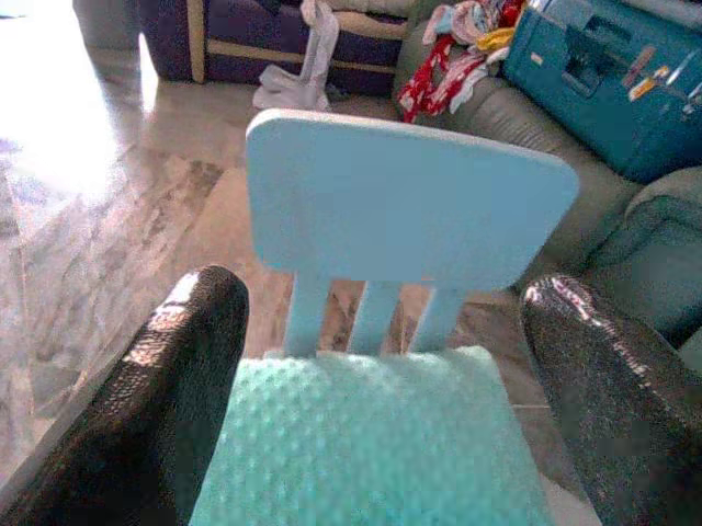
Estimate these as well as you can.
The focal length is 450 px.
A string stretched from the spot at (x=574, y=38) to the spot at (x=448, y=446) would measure 100.1 cm.
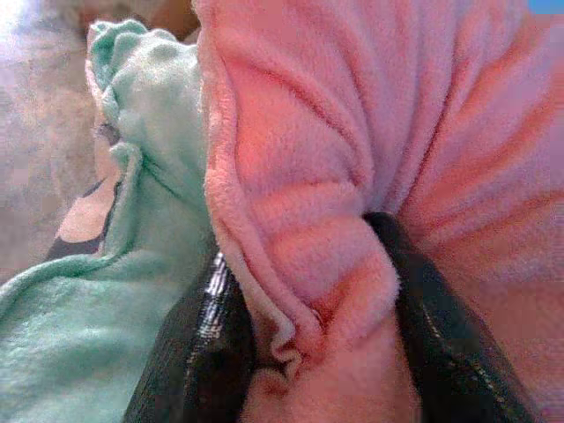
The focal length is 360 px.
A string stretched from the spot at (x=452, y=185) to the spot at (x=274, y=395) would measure 6.6 cm.
